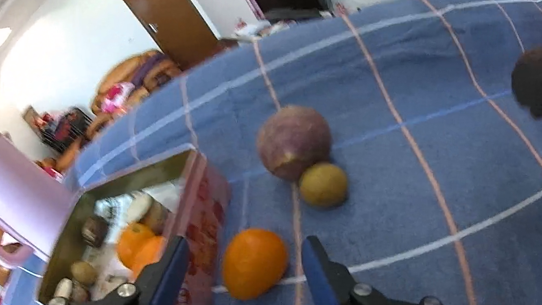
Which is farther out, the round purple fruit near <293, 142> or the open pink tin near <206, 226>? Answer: the open pink tin
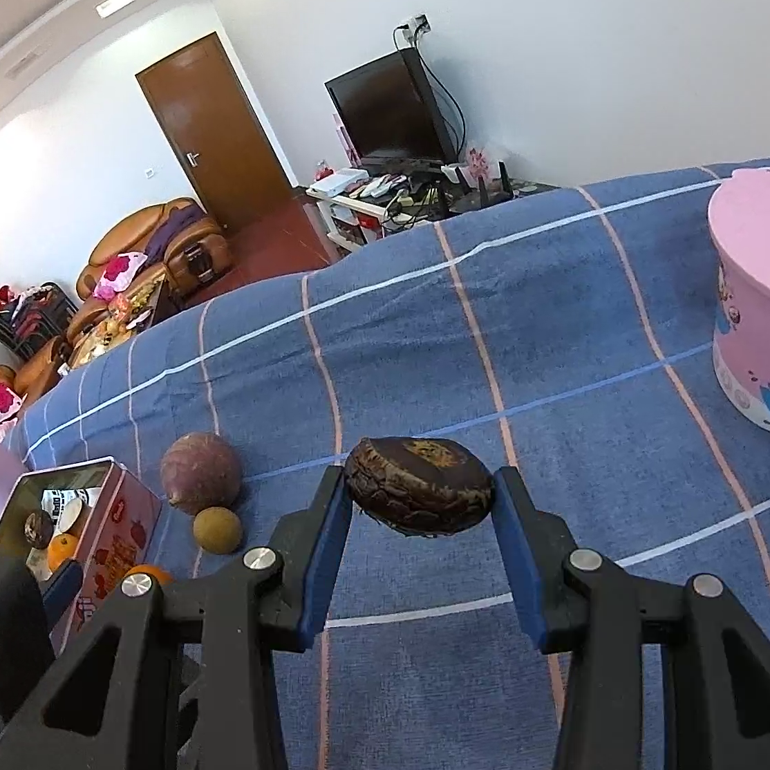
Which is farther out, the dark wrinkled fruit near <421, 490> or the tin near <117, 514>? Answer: the tin
